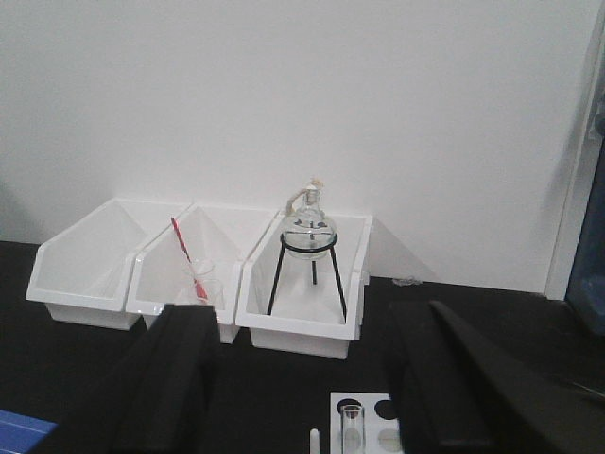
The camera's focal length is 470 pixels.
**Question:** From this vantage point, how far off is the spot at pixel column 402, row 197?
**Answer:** ~0.73 meters

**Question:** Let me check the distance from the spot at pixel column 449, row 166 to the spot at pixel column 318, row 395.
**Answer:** ~0.37 meters

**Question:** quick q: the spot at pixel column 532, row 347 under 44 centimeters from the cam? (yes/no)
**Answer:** no

